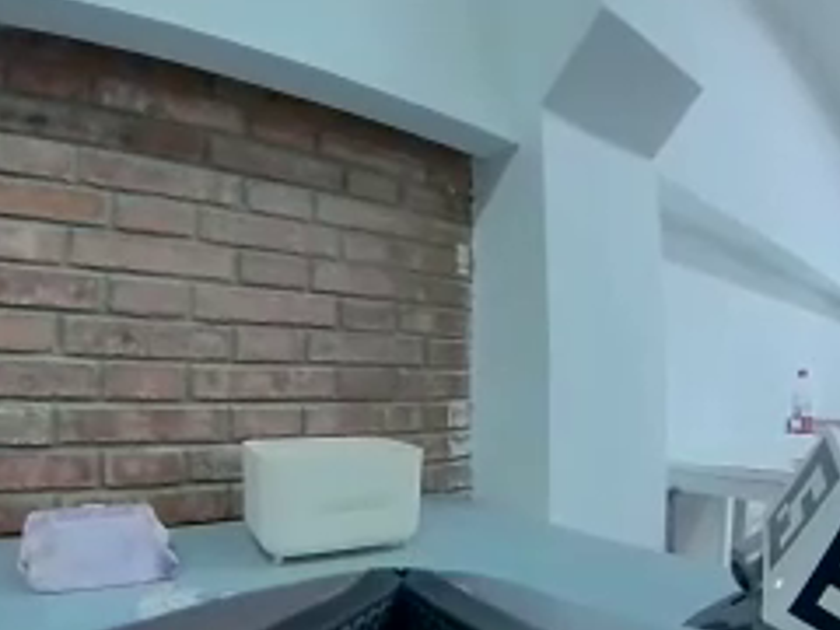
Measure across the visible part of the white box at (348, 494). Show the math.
True size ≈ 20.4 cm
Edges: (245, 501), (416, 491)
Apparent size = √((416 - 245)² + (501 - 491)²) = 171 px
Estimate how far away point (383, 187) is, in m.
0.923
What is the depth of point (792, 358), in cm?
224.8
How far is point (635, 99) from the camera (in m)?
0.974
